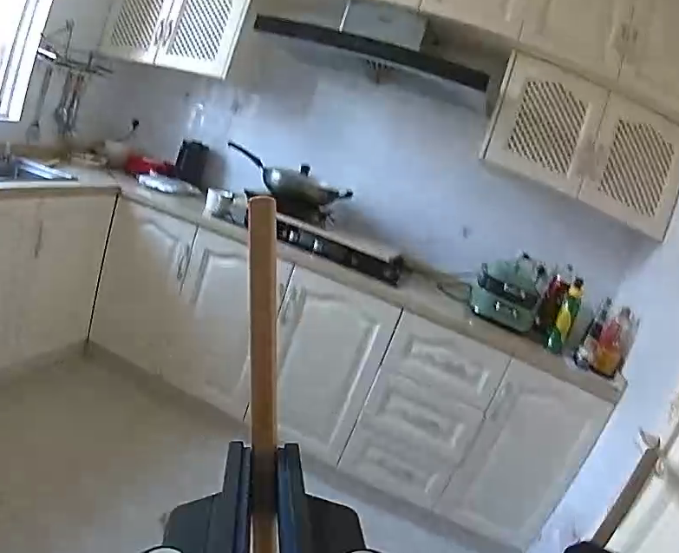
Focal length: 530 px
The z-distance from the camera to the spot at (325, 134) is 227.8 centimetres.
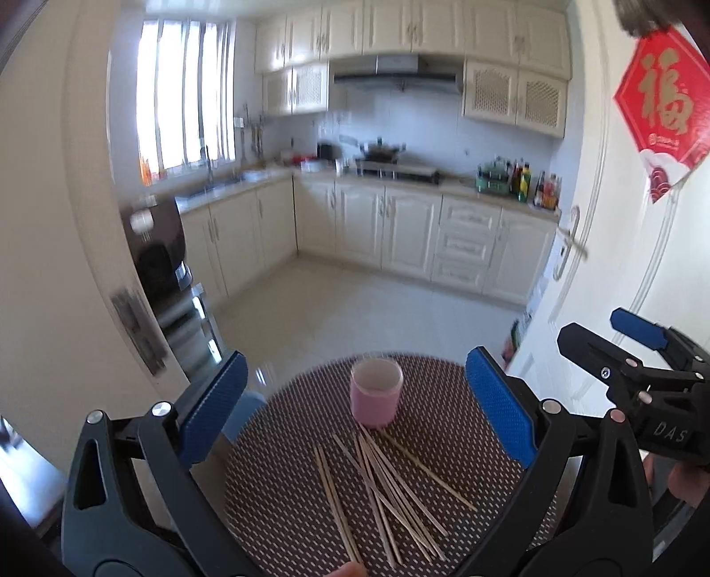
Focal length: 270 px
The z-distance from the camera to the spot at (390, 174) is 192.2 centimetres.
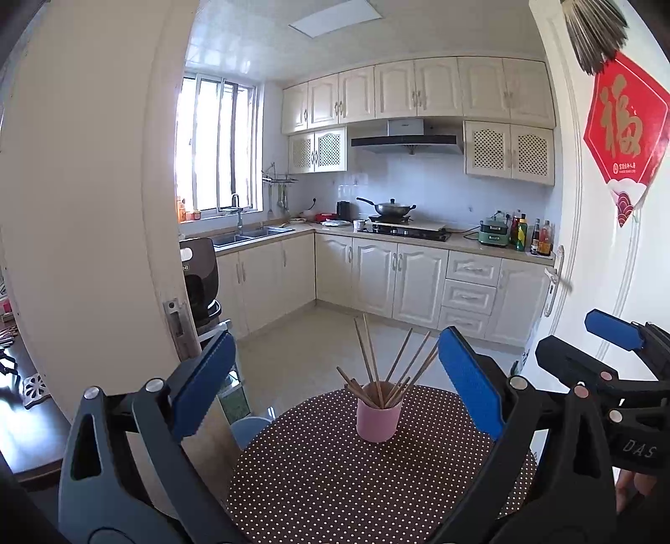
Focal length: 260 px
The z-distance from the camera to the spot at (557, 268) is 60.6 centimetres.
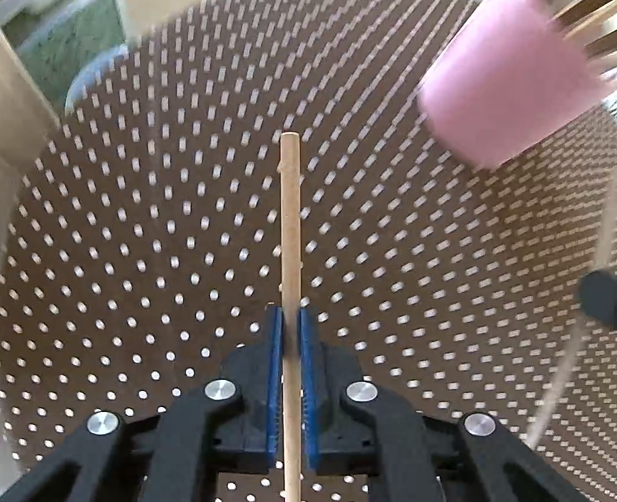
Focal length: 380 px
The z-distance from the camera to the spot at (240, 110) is 16.7 centimetres.
